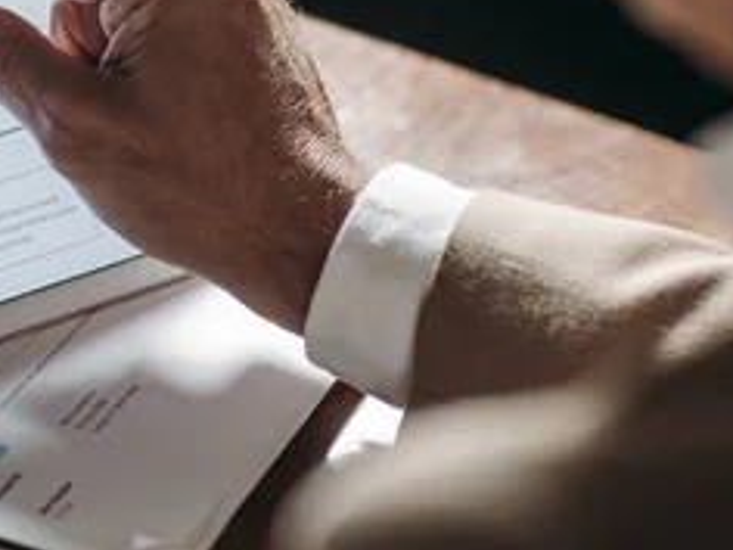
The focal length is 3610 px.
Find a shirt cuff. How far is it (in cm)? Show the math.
Location: (383, 281)
Edge pixels: (349, 383), (417, 169)
Apparent size = sqrt((417 - 349)**2 + (383 - 169)**2) = 225 px
Real size ~ 6.4 cm
Distance = focal length * real size / apparent size = 3610 * 6.4 / 225 = 102.7 cm
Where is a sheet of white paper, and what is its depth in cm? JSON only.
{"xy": [76, 433], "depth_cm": 101.4}
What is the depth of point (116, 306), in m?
1.065
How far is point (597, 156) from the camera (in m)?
1.171
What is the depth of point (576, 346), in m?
1.006
